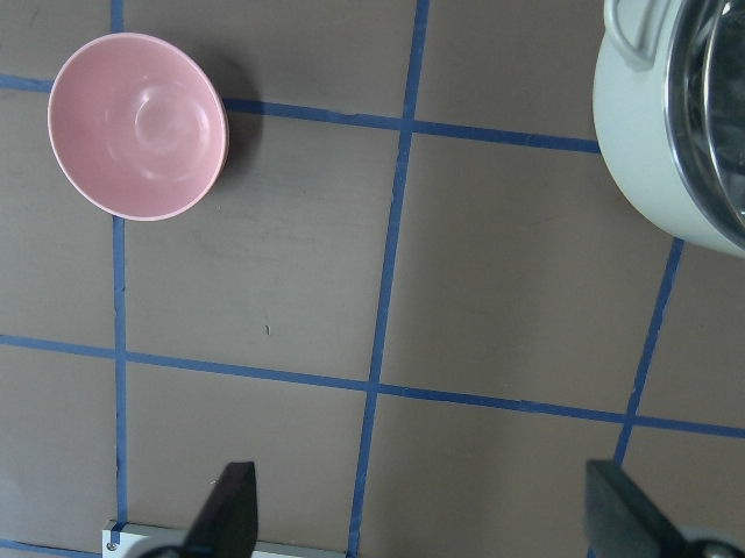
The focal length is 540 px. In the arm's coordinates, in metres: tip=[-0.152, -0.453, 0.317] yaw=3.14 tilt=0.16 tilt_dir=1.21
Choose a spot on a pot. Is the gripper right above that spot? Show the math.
Pot: pixel (668, 93)
Spot straight below the gripper: (410, 254)
Gap right in the image ≈ 0.146 m
Gap up in the image ≈ 0.120 m
Image right, in the arm's axes = (cos(yaw), sin(yaw)) = (cos(3.14), sin(3.14)) = (-1.000, 0.002)
Image up, in the arm's axes = (-sin(yaw), cos(yaw)) = (-0.002, -1.000)
Move = gap right × image right + gap up × image up = 0.146 × (-1.000, 0.002) + 0.120 × (-0.002, -1.000) = (-0.146, -0.120) m
Target = tip + move = (-0.152, -0.453) + (-0.146, -0.120) = (-0.298, -0.573) m
Distance to move = √((-0.146)² + (-0.120)²) = 0.189 m
Lined up (within 0.02 m)? 0.189 ≥ 0.02, so no
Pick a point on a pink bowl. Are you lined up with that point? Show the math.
Pink bowl: pixel (137, 122)
Spot straight below the gripper: (410, 254)
Gap right in the image ≈ -0.221 m
Gap up in the image ≈ 0.113 m
Image right, in the arm's axes = (cos(yaw), sin(yaw)) = (cos(3.14), sin(3.14)) = (-1.000, 0.002)
Image up, in the arm's axes = (-sin(yaw), cos(yaw)) = (-0.002, -1.000)
Move = gap right × image right + gap up × image up = -0.221 × (-1.000, 0.002) + 0.113 × (-0.002, -1.000) = (0.221, -0.113) m
Target = tip + move = (-0.152, -0.453) + (0.221, -0.113) = (0.069, -0.566) m
Distance to move = √(0.221² + (-0.113)²) = 0.248 m
Lined up (within 0.02 m)? 0.248 ≥ 0.02, so no
